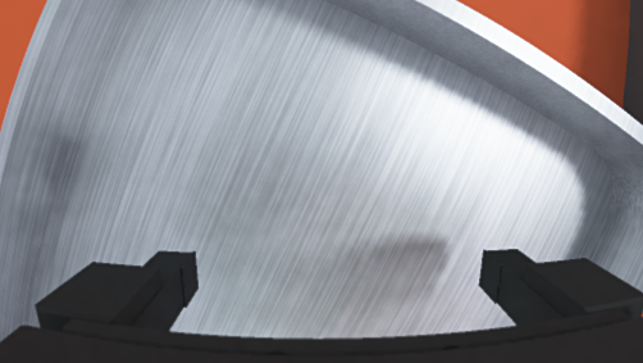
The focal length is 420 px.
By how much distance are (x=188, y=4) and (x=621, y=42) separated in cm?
21.0

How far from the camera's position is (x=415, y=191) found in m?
0.17

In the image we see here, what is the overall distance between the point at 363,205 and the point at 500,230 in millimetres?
64

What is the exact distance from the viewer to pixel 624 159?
6.07 inches

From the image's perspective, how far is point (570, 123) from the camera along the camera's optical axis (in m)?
0.16

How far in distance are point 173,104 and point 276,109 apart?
1.69 inches

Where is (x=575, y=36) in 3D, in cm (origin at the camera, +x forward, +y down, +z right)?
(16.6, -6.8, 12.3)

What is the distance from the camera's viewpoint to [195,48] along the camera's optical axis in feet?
0.52

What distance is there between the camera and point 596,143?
161 millimetres

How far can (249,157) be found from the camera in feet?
0.55

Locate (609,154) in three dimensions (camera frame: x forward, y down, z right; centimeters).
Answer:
(16.3, -1.1, 13.4)

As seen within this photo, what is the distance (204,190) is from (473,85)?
12.1 cm

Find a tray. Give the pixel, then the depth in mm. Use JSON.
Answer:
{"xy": [300, 145], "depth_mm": 167}

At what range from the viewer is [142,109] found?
0.16 meters

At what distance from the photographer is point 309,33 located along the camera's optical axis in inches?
6.31
